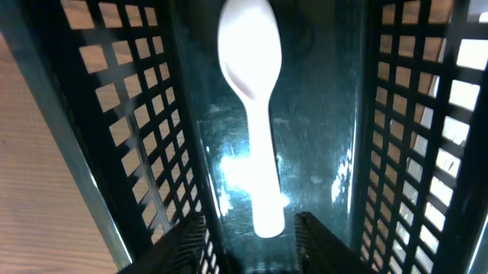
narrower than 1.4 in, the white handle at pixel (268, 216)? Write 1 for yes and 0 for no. 1
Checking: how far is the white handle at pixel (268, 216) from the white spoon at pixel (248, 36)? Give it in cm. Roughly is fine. 13 cm
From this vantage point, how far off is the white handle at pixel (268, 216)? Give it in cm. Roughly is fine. 18 cm
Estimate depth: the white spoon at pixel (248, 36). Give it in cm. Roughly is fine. 13 cm
